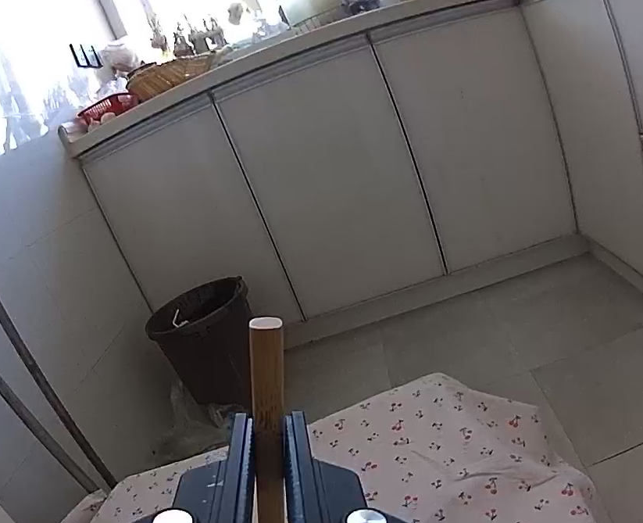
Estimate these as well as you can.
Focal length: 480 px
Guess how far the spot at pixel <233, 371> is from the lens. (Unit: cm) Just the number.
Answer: 103.9
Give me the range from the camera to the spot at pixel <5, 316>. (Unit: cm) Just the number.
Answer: 62.4
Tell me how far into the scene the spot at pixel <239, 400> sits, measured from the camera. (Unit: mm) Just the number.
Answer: 1057
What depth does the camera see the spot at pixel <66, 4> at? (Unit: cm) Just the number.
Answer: 132.6
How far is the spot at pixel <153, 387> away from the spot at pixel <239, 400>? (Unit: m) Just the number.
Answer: 0.256
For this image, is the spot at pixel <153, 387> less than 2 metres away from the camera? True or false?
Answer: true
